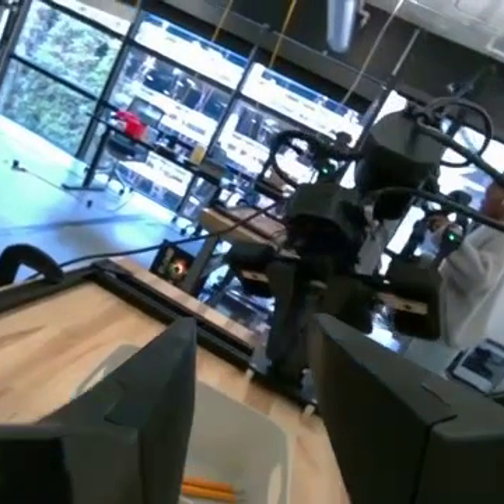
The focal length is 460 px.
How much does the wrist need to advance for the fingertips to be even with the pencil bin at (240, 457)? Roughly is fine. 278 millimeters.
